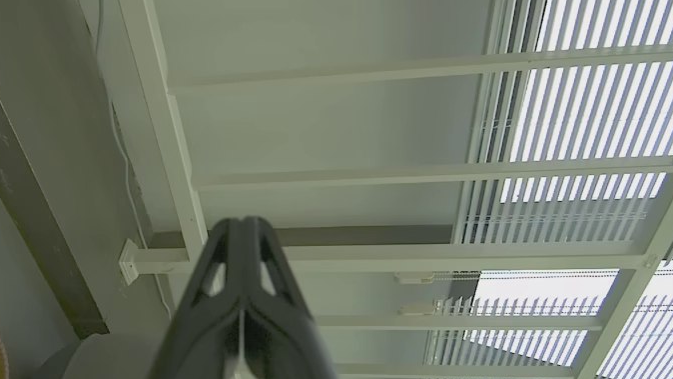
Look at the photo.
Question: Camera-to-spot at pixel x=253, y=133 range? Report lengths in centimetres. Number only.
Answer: 110.4

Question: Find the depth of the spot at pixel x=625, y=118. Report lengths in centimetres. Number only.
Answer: 106.0

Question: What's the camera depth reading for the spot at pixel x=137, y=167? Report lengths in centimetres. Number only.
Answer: 106.7

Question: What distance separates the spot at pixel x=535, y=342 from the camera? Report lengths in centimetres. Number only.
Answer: 127.4

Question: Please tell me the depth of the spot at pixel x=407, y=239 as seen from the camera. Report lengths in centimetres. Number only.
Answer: 128.2

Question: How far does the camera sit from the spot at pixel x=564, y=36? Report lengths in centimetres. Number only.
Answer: 96.2

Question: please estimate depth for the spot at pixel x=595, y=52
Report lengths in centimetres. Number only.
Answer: 76.7

